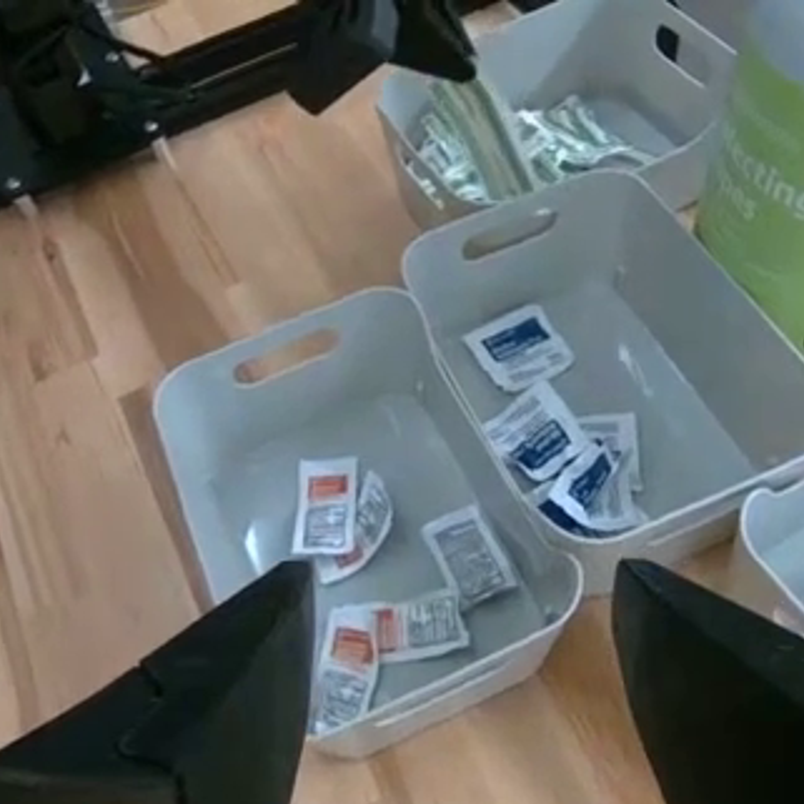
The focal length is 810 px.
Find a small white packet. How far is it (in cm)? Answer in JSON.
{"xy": [519, 349], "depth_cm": 46.9}
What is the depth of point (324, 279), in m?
0.53
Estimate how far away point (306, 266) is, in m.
0.53
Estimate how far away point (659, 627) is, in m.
0.09
